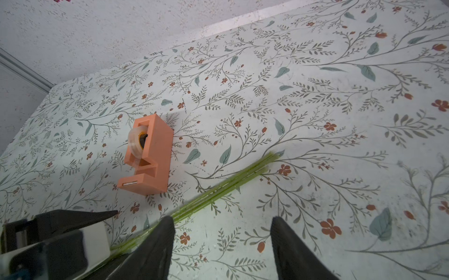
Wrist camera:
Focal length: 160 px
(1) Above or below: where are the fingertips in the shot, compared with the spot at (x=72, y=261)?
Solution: Above
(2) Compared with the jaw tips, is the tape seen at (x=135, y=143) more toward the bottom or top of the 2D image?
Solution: Top
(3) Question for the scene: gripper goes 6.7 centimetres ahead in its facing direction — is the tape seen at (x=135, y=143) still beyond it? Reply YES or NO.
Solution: YES
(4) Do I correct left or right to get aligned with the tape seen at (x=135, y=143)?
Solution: Left
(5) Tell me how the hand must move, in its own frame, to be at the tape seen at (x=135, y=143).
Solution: 13.2 centimetres left / 2.4 centimetres down / 14.2 centimetres forward
